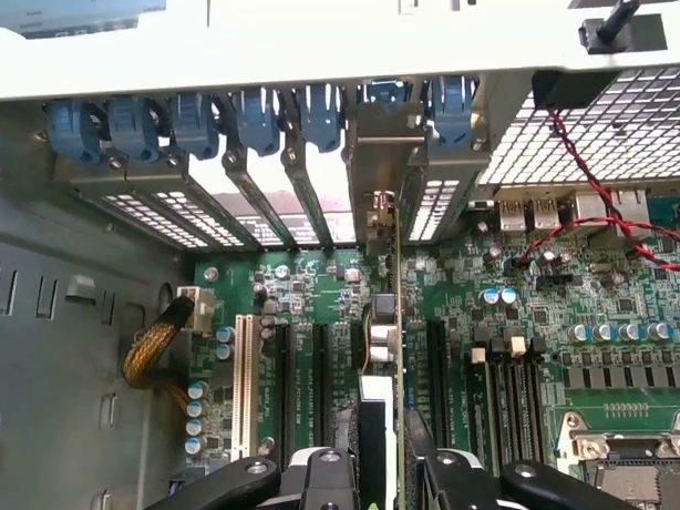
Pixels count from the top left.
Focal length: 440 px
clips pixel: (257, 120)
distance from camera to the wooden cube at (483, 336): no wooden cube in view
